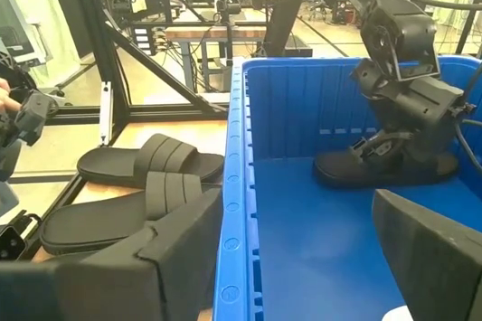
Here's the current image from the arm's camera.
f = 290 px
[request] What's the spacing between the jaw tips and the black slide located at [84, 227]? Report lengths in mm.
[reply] 413 mm
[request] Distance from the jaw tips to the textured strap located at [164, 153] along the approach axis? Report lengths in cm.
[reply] 38.4 cm
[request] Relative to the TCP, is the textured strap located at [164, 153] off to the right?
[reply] No
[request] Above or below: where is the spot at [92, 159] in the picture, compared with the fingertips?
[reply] Above
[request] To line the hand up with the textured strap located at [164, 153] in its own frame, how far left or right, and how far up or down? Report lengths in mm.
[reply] 202 mm left; 117 mm down
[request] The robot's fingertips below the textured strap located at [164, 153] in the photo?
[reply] Yes
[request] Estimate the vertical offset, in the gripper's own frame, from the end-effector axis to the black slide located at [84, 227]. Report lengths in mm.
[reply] 180 mm down
